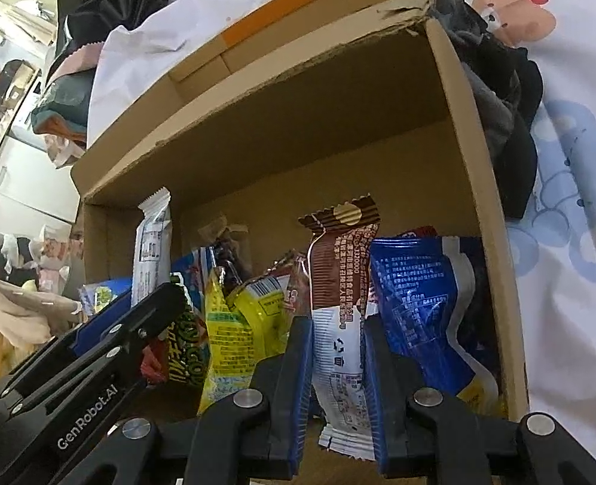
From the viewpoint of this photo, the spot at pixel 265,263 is 0.270 m away.
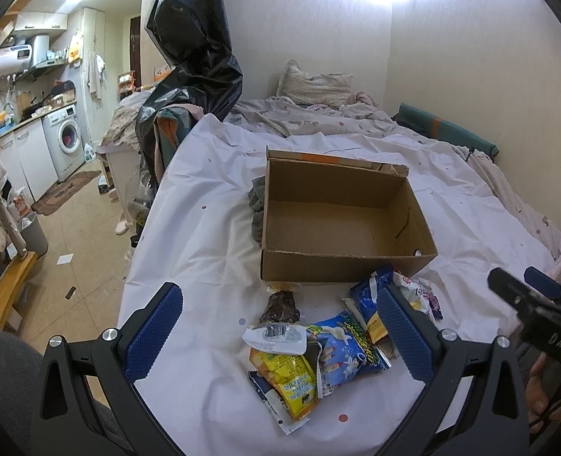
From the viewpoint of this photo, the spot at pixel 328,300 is 0.332 m away.
